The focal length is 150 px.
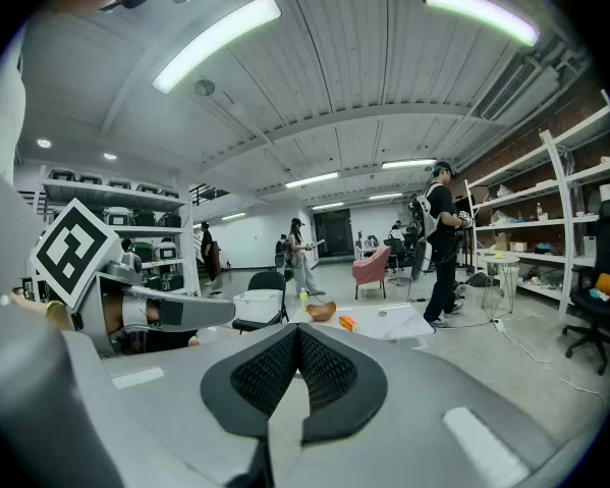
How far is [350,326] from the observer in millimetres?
832

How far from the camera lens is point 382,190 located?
5096 mm

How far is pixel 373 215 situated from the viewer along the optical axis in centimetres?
534.3

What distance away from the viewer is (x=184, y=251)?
207.1 cm

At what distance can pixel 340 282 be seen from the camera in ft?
12.198

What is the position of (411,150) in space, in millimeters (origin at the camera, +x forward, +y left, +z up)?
(2762, -2398, 2090)

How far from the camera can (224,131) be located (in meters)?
1.915

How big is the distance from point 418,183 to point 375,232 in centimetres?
248.4

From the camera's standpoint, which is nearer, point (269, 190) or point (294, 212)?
point (269, 190)

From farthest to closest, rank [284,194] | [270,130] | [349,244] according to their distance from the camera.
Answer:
[349,244]
[284,194]
[270,130]

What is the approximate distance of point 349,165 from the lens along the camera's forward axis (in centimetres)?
352.9

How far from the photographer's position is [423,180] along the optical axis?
4521 millimetres

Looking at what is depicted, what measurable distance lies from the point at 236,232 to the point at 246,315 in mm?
4751

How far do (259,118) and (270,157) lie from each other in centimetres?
105.1

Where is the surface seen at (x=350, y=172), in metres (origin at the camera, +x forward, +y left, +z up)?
(3.711, -1.191, 1.841)

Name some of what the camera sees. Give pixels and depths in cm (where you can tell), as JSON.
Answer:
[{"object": "bowl", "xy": [323, 311]}, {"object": "table", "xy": [388, 323], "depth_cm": 92.0}]

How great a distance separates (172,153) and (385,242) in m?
4.734
